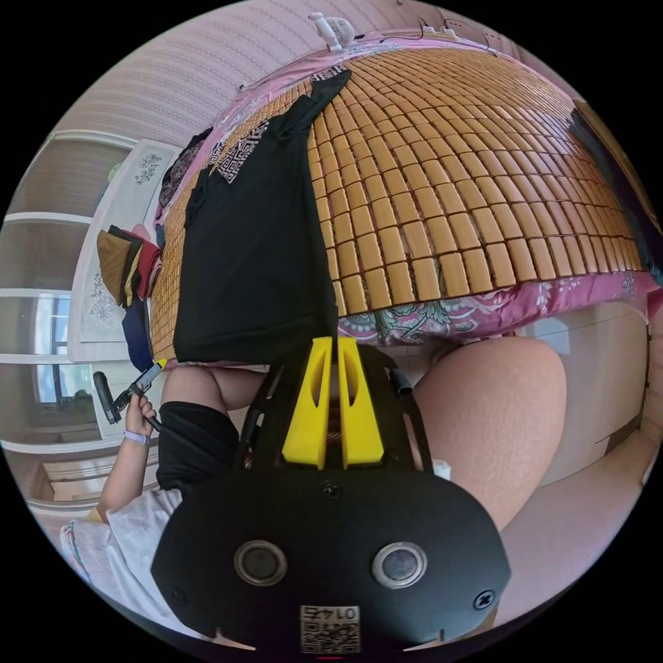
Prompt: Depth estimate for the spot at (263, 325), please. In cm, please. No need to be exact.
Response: I'd say 25 centimetres.

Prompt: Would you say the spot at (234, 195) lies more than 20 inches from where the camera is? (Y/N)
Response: N.

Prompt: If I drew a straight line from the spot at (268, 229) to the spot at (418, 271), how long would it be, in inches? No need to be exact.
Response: Around 8 inches, point to point.

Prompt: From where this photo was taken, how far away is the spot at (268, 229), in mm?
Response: 248 millimetres or so.

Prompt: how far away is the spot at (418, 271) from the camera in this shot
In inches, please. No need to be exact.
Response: 6 inches.

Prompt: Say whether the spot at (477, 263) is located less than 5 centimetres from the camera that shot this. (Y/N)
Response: N.

